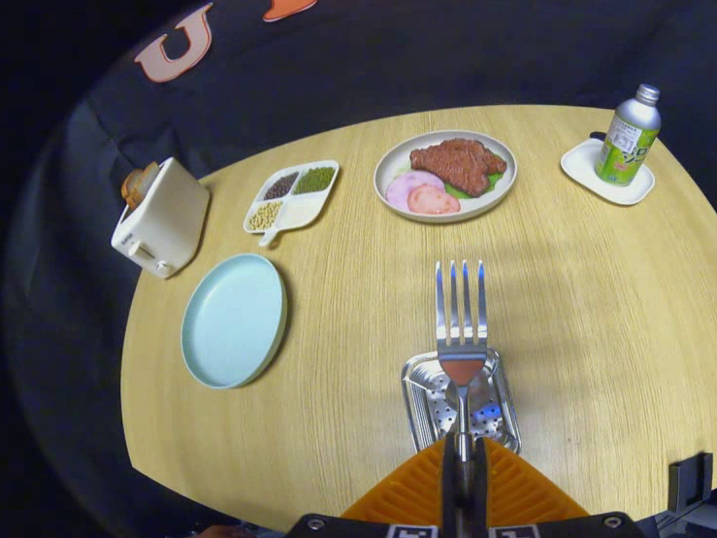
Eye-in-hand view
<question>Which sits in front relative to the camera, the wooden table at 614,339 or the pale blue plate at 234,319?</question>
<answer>wooden table</answer>
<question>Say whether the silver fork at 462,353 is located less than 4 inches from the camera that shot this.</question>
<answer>No.</answer>
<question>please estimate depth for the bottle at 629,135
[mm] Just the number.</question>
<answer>254</answer>
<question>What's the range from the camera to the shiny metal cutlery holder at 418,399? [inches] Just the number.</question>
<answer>10.6</answer>
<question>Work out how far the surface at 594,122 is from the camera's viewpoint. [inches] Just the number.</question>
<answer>16.9</answer>
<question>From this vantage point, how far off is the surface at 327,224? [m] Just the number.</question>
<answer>0.476</answer>
